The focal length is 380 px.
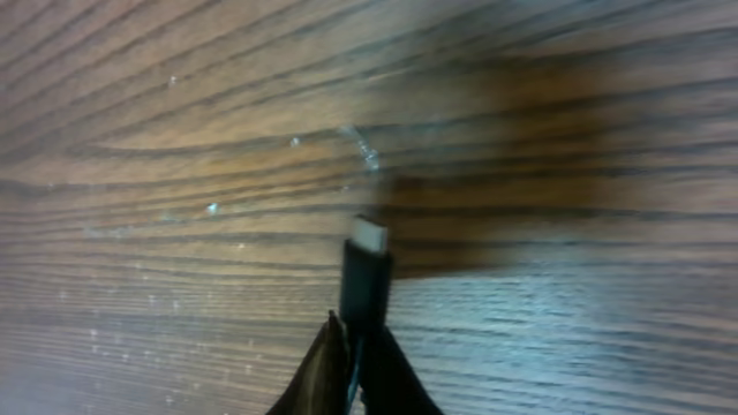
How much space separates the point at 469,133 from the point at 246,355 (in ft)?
0.388

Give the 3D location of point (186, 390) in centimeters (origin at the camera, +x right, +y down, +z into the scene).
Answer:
(-8.1, 8.3, 16.7)

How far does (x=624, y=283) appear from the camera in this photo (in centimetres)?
9.0

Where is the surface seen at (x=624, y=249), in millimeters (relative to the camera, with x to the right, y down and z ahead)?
(61, 10, 87)

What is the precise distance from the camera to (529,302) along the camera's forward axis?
10.0 cm

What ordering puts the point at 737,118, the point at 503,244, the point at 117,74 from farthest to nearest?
1. the point at 117,74
2. the point at 503,244
3. the point at 737,118

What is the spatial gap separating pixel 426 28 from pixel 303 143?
0.144ft

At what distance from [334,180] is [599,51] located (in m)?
0.069

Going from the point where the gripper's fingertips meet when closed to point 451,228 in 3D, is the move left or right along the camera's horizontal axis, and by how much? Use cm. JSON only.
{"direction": "right", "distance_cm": 2.3}

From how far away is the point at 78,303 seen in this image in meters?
0.172

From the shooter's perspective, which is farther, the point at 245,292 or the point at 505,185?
the point at 245,292

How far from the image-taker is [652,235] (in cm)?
8.5

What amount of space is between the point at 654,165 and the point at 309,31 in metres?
0.085

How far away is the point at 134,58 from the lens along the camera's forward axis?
115 millimetres

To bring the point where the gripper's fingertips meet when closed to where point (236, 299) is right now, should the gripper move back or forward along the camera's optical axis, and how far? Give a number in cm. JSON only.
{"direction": "forward", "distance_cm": 4.1}

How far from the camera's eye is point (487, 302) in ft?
0.342

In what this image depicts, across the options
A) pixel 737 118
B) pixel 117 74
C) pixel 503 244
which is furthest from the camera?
pixel 117 74

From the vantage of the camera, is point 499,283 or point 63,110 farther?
point 63,110

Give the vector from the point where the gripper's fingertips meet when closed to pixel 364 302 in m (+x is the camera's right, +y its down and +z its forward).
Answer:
(0.000, -0.013, -0.010)

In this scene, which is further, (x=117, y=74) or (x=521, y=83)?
(x=117, y=74)

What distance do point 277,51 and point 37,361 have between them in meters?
0.230

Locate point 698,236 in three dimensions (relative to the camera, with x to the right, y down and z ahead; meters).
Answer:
(0.073, 0.007, 0.082)

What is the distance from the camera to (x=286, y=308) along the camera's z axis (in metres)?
0.130

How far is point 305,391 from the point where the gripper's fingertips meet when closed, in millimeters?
35

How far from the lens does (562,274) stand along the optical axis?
94 millimetres

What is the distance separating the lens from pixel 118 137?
128 millimetres

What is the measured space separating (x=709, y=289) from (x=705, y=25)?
0.187ft
